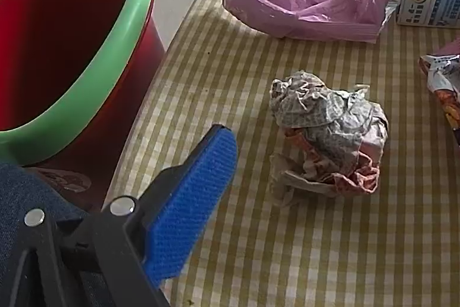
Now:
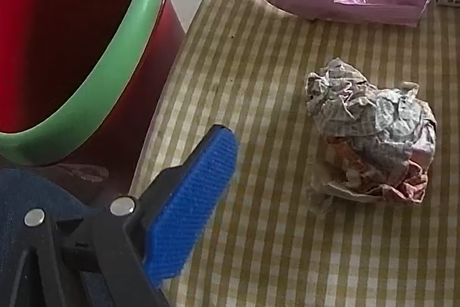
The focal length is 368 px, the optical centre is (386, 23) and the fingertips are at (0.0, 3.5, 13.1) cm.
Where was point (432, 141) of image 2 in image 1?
[383, 137]
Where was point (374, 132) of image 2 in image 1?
[325, 122]
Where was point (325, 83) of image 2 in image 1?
[286, 84]
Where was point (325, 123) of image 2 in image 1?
[283, 117]
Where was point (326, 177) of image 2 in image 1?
[286, 169]
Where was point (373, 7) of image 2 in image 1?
[335, 25]
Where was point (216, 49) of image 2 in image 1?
[194, 63]
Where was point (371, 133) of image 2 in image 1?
[323, 123]
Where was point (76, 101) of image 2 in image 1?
[63, 103]
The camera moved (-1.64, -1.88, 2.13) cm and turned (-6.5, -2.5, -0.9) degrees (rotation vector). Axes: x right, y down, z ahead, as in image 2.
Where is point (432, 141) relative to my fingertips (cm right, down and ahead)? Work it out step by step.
Match in image 1: (383, 137)
Lens distortion: small
Corrected for the turn = (383, 137) rotated by (6.5, 2.5, 0.9) degrees = (398, 93)
Disparity in y = 93 - 141 = -48 px
Pixels from centre = 93 - 23 = 70 px
Depth = (focal length · move down - pixels from centre · move ahead) / disparity = (368 · (-1.88) - 70 · 2.13) / (-48) = (-691.84 - 149.1) / (-48) = -840.94 / (-48) = 17.5 cm
Right of the camera ≈ 2.3 cm
Down from the camera ≈ 5.9 cm
Offset = (right, down, depth) - fingertips = (2.3, 5.9, 17.5) - (0.0, 3.5, 13.1) = (2.3, 2.4, 4.4) cm
Between the fingers? no
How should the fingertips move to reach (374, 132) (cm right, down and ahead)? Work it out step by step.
Match in image 1: (325, 122)
Lens distortion: small
Corrected for the turn = (325, 122) rotated by (6.5, 2.5, 0.9) degrees = (341, 77)
Disparity in y = 77 - 132 = -55 px
Pixels from centre = 77 - 23 = 54 px
Depth = (focal length · move down - pixels from centre · move ahead) / disparity = (368 · (-1.88) - 54 · 2.13) / (-55) = (-691.84 - 115.02) / (-55) = -806.86 / (-55) = 14.7 cm
Right of the camera = (x - centre x) · depth / focal length = (374 - 386) · 14.7 / 368 = -0.5 cm
Down from the camera = (y - centre y) · depth / focal length = (132 - 23) · 14.7 / 368 = 4.4 cm
Offset = (right, down, depth) - fingertips = (-0.5, 4.4, 14.7) - (0.0, 3.5, 13.1) = (-0.5, 0.9, 1.6) cm
Between the fingers? maybe
